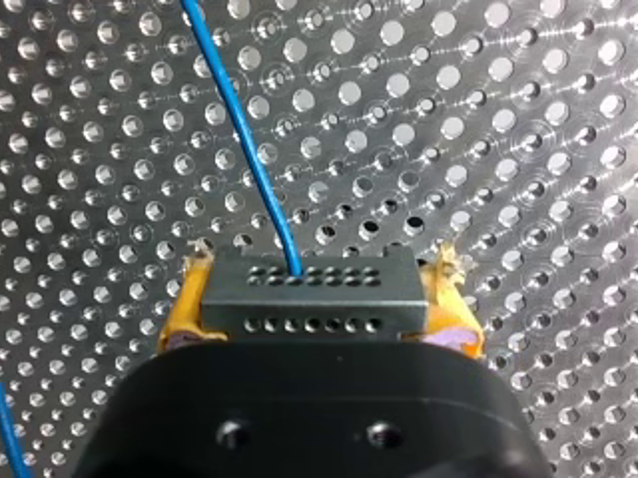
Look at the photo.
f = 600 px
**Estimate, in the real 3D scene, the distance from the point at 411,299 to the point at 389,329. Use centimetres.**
Somewhere around 0.7 cm.

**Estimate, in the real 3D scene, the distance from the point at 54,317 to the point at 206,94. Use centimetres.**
Somewhere around 15.0 cm.

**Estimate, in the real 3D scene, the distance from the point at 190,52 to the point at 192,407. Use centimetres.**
Somewhere around 21.0 cm.

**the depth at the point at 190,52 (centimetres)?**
25.5 cm from the camera.

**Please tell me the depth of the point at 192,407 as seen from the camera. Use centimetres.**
About 7.5 cm.

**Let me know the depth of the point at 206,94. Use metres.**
About 0.260 m from the camera.

